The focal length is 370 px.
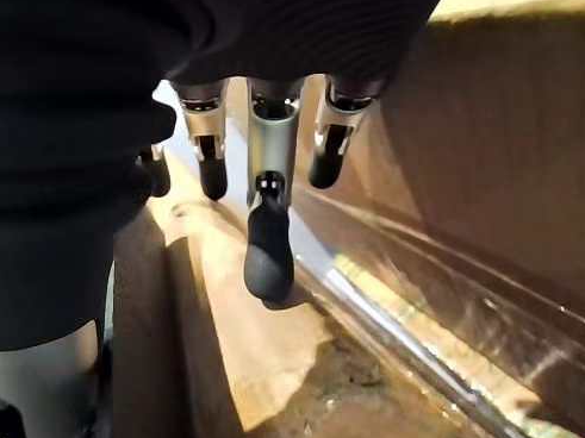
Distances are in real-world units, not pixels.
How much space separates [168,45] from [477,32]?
0.384 ft

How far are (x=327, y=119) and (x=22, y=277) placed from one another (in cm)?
11.3

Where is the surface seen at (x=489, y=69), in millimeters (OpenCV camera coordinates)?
(67, -51, 147)

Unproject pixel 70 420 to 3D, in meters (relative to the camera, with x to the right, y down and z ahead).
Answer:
(-0.072, 0.065, 0.109)

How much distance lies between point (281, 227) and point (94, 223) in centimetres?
7.5

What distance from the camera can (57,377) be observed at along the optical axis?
0.093 metres

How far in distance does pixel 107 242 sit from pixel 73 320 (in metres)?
0.022

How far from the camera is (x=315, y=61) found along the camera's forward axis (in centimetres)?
9.4

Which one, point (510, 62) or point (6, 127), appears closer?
point (6, 127)

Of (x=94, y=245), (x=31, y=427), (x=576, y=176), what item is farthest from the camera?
(x=576, y=176)

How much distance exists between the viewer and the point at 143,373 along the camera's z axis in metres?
0.130

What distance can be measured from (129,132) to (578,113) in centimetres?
13.6

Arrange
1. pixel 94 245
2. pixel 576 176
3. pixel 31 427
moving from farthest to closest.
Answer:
pixel 576 176 → pixel 31 427 → pixel 94 245

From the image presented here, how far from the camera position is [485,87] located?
15.2 cm

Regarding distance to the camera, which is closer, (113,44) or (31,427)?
(113,44)

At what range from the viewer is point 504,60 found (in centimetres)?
14.0

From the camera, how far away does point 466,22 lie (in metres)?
0.142

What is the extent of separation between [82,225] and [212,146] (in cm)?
9.1

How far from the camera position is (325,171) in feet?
0.539

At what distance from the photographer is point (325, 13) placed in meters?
0.079

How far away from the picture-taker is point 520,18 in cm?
12.9

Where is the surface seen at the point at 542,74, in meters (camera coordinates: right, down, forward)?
(0.077, -0.044, 0.133)

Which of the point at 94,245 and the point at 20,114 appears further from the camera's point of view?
the point at 94,245
